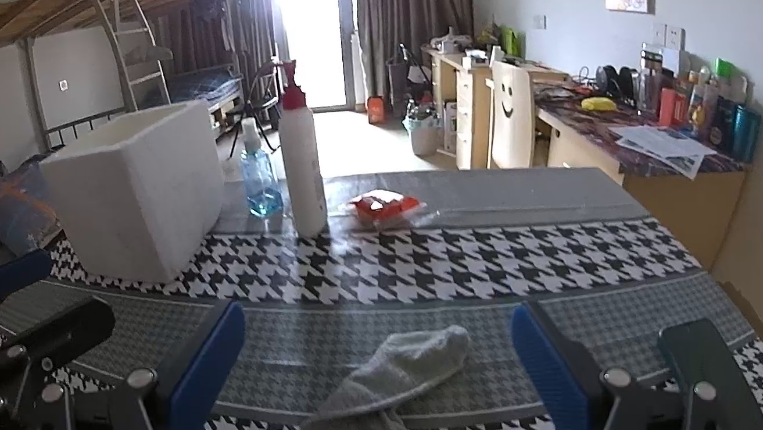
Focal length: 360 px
At a constant speed, which of the grey sock at (389, 397) or the red packet at (386, 210) would the camera reach sooner if heading straight for it?
1: the grey sock 2: the red packet
1

Which side border of the image, left or right, has less space between it and the blue spray bottle at (259, 181)?
1: left 2: right
1

Sweeping across the image from its right edge, which of the grey sock at (389, 397) or the blue spray bottle at (259, 181) would the gripper draw level with first?
1: the grey sock 2: the blue spray bottle
1

